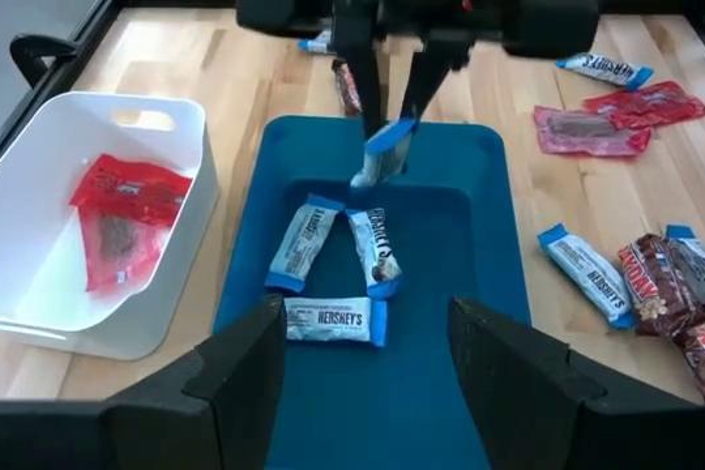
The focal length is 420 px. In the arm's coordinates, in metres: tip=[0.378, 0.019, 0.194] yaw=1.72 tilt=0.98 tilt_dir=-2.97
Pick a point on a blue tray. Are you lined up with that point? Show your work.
Blue tray: at (371, 410)
Spot straight below the gripper: (356, 450)
Gap right in the image ~ 0.011 m
Gap up in the image ~ 0.025 m
Image right, in the arm's axes = (cos(yaw), sin(yaw)) = (cos(1.72), sin(1.72)) = (-0.149, 0.989)
Image up, in the arm's axes = (-sin(yaw), cos(yaw)) = (-0.989, -0.149)
Move = gap right * image right + gap up * image up = 0.011 * (-0.149, 0.989) + 0.025 * (-0.989, -0.149) = (-0.026, 0.007) m
Target = tip + move = (0.378, 0.019) + (-0.026, 0.007) = (0.352, 0.026) m
Distance to move = sqrt((-0.026)**2 + 0.007**2) = 0.027 m
Lined up (within 0.02 m)? 0.027 >= 0.02, so no
